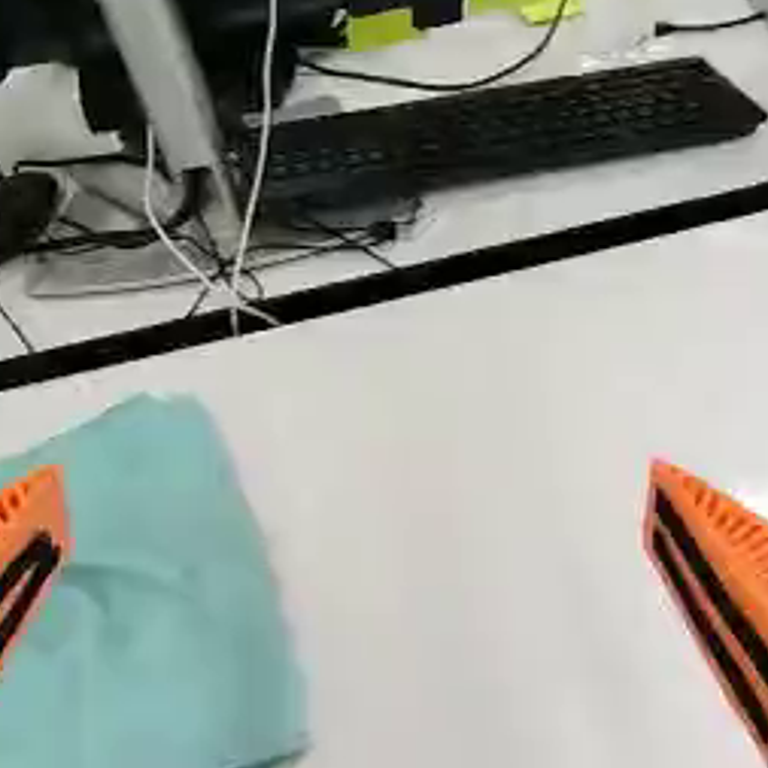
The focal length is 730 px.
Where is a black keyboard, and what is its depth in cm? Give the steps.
Pixel: (402, 150)
Endpoints: (269, 172), (739, 94)
Apparent size = sqrt((739 - 269)^2 + (172 - 94)^2) = 476 px
Physical size ≈ 40.2 cm
Distance = focal length * physical size / apparent size = 730 * 40.2 / 476 = 61.7 cm
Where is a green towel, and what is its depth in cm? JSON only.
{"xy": [153, 690], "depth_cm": 36.2}
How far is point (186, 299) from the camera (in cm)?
56.2
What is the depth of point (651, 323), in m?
0.496
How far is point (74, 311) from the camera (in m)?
0.570
